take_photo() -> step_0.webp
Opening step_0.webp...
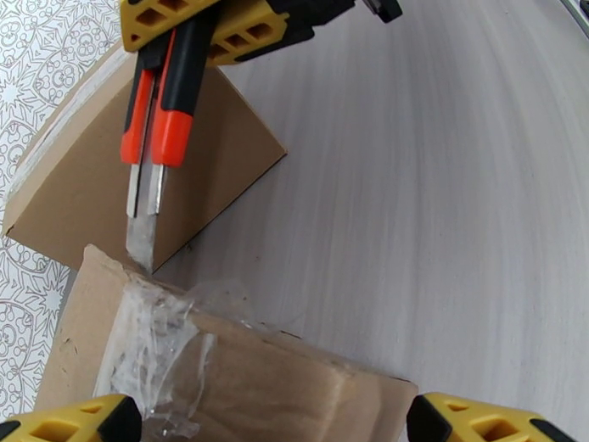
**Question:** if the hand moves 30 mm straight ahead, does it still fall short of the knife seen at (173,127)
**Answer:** yes

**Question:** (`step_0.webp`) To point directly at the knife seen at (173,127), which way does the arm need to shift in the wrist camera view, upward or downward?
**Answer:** Up, as the camera sees it.

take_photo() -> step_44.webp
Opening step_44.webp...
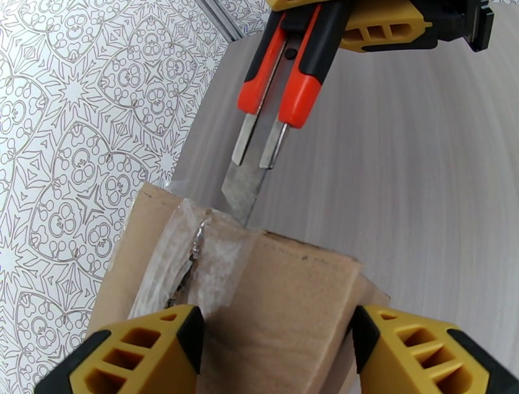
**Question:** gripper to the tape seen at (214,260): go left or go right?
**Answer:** Left, as far as I can tell.

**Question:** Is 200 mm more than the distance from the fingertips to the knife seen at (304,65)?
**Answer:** yes

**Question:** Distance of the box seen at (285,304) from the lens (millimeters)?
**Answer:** 84 mm.

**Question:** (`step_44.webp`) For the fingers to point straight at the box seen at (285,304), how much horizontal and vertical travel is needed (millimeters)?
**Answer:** Shift 1 mm right and 12 mm up.

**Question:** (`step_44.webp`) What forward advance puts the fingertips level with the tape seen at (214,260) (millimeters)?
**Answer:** Roughly 21 mm ahead of the tips.

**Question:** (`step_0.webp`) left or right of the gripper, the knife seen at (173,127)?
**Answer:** Left for the knife seen at (173,127).

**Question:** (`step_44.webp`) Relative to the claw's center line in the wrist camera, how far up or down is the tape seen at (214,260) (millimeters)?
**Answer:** That's 12 mm up, gripper frame.

